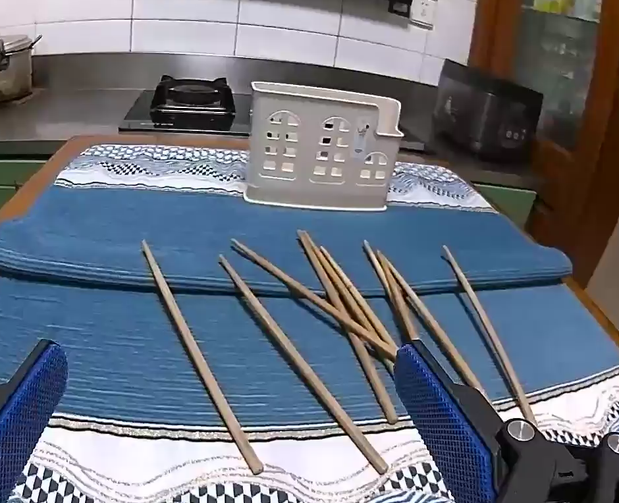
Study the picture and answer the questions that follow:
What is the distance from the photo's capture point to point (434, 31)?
1234mm

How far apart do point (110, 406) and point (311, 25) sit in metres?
1.23

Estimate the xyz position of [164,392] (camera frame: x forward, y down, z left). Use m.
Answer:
(0.252, 0.098, 0.095)

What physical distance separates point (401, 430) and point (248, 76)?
1145 mm

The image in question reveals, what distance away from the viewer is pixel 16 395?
0.07m

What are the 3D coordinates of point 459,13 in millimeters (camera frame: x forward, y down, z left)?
(1210, -826, -583)

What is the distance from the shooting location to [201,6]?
3.378 feet

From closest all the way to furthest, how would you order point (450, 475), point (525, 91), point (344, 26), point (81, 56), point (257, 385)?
point (450, 475), point (257, 385), point (525, 91), point (81, 56), point (344, 26)

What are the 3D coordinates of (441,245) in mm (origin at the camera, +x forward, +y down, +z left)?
(484, -6, -164)

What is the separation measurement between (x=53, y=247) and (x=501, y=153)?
1.06 m

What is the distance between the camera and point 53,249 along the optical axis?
322mm

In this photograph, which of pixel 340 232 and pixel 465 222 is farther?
pixel 465 222

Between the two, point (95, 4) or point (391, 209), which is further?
point (95, 4)

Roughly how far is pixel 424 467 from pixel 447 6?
1.44 meters

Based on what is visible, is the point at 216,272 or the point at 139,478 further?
the point at 216,272

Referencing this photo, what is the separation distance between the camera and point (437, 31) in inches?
48.61

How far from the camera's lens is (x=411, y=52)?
1.26 m

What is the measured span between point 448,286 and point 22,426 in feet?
1.33

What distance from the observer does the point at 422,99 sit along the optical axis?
1341 millimetres

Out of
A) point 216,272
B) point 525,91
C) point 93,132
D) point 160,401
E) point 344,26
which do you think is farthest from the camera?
point 344,26

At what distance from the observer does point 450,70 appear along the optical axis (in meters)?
1.04

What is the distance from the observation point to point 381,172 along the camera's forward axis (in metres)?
0.51

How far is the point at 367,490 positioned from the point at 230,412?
103 mm
